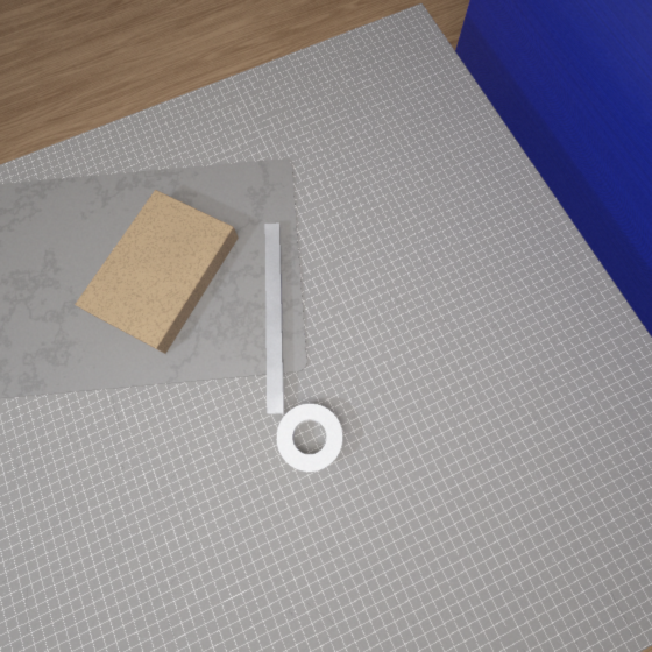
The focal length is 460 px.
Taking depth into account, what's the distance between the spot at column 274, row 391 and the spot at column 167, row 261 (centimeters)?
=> 17.1
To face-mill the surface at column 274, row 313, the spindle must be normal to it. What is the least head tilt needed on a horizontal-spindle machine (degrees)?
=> 88
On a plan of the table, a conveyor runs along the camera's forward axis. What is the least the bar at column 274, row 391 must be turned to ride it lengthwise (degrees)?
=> 2
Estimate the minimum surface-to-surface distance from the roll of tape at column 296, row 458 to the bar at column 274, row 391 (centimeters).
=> 0.4
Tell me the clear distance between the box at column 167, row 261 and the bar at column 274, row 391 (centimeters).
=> 3.0
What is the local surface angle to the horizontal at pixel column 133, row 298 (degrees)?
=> 0
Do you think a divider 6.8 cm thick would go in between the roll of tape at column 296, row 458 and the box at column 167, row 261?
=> Yep
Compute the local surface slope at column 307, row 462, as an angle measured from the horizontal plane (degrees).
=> 0
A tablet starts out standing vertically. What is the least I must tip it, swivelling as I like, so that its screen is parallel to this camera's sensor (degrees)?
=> 74
